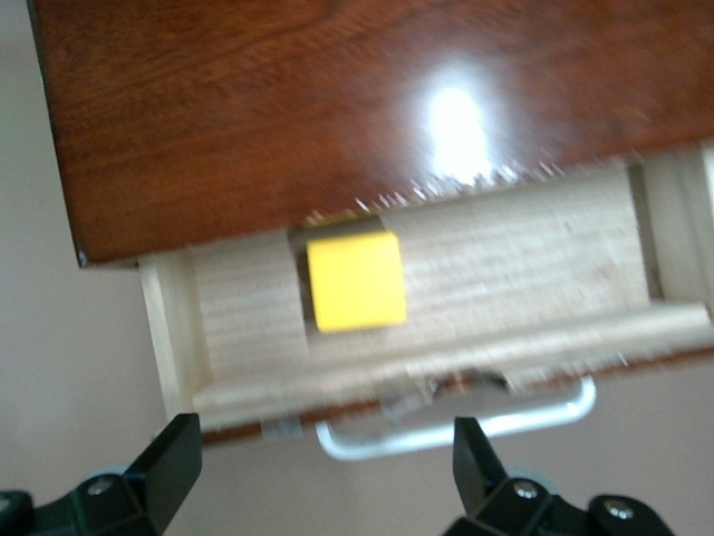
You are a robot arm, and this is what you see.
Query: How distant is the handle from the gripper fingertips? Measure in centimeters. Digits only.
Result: 10.3
